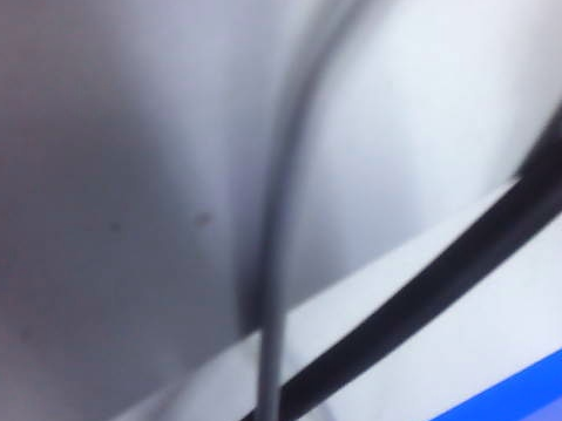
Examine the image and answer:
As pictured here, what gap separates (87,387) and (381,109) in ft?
0.172

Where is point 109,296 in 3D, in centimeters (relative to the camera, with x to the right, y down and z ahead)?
(-2.1, 1.0, 6.6)

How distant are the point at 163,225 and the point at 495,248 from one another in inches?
2.03

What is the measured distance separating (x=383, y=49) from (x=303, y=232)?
2.5cm

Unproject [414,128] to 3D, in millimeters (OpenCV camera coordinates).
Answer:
(17, -11, 68)

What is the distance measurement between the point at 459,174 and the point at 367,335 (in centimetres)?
3.9

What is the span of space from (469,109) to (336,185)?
2.1 centimetres

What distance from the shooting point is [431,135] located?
6.9cm

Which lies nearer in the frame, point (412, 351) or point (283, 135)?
point (283, 135)

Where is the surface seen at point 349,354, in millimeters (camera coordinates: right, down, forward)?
(13, 28, 102)

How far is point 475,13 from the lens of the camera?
0.063m

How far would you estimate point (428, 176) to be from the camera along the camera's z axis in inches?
2.85

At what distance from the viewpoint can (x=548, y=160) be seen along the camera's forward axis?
0.076 meters

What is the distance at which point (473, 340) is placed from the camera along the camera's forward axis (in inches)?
7.02

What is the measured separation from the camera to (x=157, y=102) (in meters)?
0.057

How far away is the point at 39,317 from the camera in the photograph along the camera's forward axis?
65 mm

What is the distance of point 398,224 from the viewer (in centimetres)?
7.5

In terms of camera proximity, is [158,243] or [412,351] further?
[412,351]

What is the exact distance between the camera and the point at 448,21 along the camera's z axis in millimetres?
62

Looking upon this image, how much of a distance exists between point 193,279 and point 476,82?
0.044 metres

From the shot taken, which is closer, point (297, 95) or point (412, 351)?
point (297, 95)
